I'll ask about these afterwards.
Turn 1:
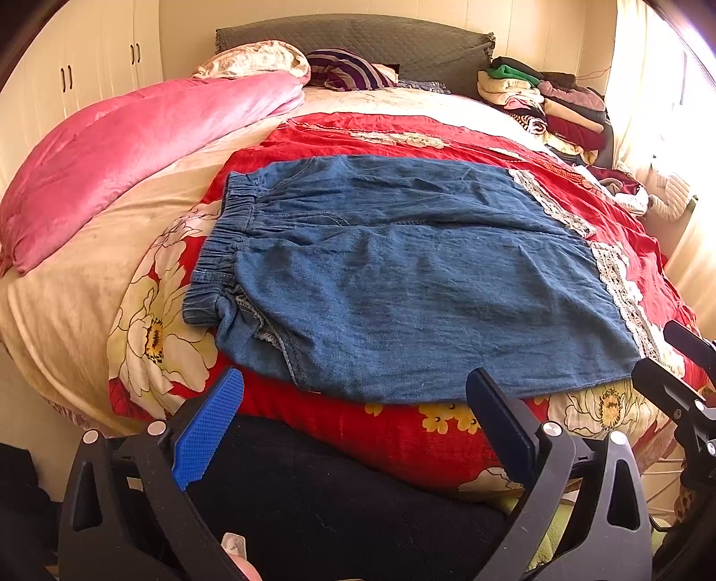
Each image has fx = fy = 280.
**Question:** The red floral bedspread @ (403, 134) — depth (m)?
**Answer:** ~0.526 m

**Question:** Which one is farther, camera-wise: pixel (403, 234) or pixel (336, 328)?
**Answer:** pixel (403, 234)

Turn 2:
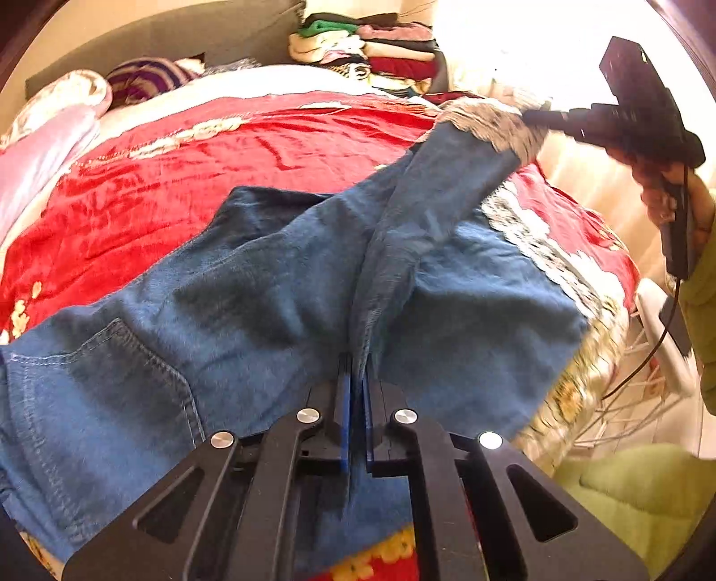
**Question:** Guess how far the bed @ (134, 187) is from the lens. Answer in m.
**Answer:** ~0.201 m

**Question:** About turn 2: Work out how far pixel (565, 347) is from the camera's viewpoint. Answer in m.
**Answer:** ~0.164 m

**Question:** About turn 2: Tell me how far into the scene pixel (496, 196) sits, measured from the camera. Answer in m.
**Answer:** ~0.278 m

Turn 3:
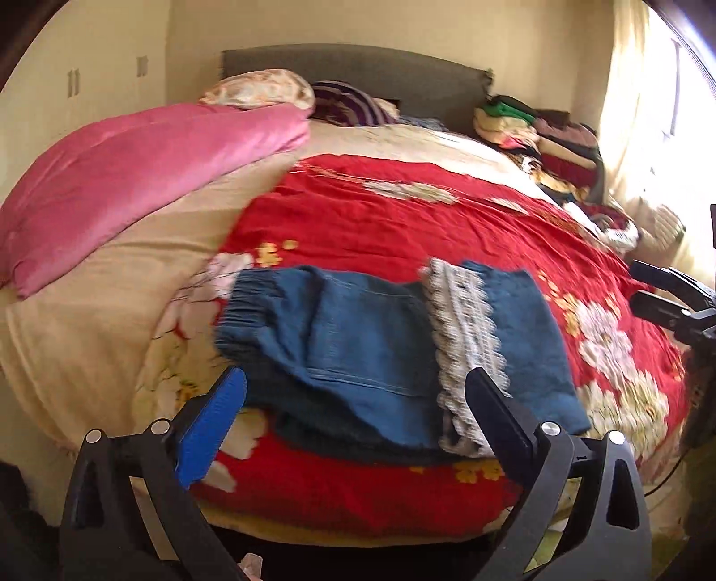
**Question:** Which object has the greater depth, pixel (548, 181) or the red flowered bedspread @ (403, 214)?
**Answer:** pixel (548, 181)

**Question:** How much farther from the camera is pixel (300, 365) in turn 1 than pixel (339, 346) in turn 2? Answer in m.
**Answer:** 0.036 m

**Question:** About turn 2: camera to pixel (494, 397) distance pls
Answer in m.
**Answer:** ~0.135 m

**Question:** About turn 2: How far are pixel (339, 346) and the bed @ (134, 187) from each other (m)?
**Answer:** ~0.269 m

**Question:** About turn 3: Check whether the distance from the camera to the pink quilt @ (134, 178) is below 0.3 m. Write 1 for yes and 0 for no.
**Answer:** 0

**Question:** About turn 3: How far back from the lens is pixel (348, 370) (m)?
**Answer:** ~0.201 m

